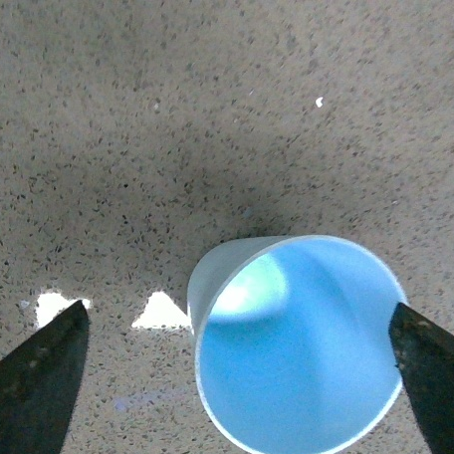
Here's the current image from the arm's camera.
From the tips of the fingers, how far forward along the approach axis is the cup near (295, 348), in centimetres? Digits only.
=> 5.6
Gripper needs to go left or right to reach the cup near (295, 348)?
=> right
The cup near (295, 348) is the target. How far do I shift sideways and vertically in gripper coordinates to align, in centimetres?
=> right 3.4; down 6.7
